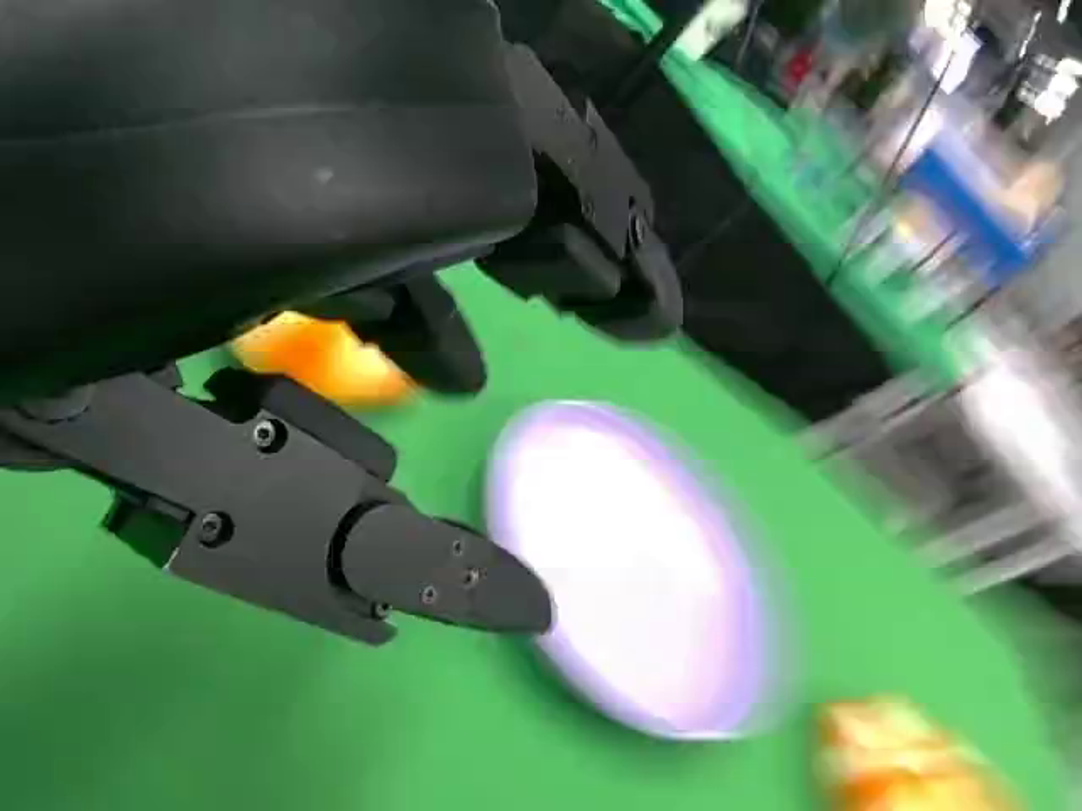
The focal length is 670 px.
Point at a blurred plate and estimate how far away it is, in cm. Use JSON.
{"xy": [634, 576], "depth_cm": 36.5}
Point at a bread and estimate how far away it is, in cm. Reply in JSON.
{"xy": [313, 359], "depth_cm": 29.2}
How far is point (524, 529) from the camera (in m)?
0.334
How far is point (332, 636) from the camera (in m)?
0.247
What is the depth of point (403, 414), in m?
0.337
